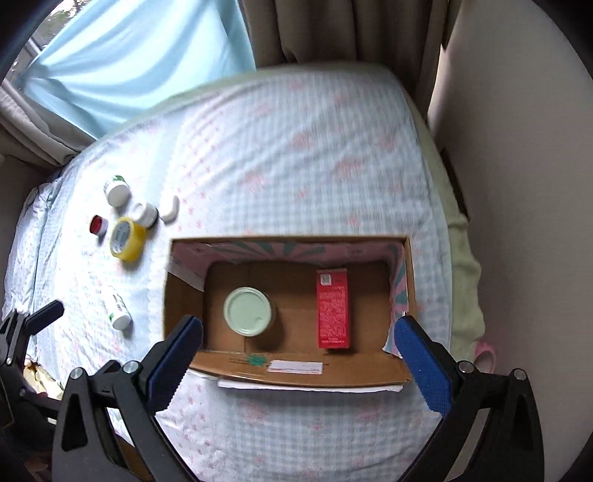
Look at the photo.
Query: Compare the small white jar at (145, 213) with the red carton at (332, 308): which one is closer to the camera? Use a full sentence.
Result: Comparing how far the small white jar at (145, 213) and the red carton at (332, 308) are from the camera, the nearer is the red carton.
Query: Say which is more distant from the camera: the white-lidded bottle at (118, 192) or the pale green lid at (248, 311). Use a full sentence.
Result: In this photo, of the white-lidded bottle at (118, 192) and the pale green lid at (248, 311), the more distant one is the white-lidded bottle.
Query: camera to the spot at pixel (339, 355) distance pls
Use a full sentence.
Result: From the look of it, the spot at pixel (339, 355) is 28.8 centimetres from the camera.
